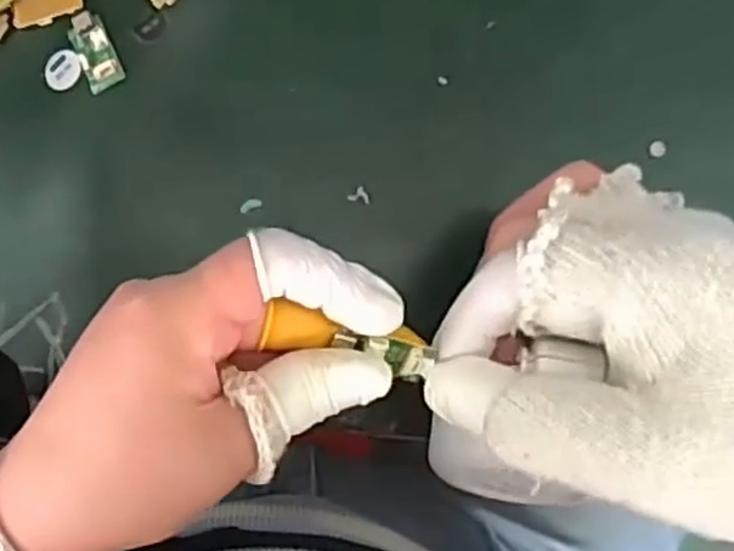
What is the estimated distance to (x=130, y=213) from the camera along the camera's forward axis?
12.50 inches

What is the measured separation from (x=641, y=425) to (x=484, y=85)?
174 millimetres

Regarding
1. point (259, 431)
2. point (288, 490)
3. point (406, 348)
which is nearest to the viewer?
point (259, 431)

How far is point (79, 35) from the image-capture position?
31.5cm

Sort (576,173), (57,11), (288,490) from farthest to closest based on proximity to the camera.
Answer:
(288,490) → (57,11) → (576,173)

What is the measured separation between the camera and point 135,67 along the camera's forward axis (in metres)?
0.32

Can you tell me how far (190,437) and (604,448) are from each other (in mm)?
110

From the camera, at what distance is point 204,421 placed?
0.22 metres

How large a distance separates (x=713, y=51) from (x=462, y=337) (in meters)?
0.18

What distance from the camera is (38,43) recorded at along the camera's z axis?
1.046 ft

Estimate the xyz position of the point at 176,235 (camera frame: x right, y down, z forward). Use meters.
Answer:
(-0.080, -0.017, 0.322)

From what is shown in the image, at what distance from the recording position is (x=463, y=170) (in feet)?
1.13

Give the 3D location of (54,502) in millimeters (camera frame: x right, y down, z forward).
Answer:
(-90, 66, 210)

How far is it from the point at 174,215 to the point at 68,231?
4.6cm

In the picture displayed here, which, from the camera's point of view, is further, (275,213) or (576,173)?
(275,213)

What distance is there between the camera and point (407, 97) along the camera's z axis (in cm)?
34.5

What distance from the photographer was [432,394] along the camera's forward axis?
9.88 inches

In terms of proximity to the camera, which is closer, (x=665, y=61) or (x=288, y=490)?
(x=665, y=61)

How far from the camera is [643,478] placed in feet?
0.73

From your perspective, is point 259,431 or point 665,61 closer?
point 259,431

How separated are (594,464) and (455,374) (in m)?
0.04

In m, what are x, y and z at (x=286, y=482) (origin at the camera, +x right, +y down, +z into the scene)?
(-0.044, 0.111, 0.416)
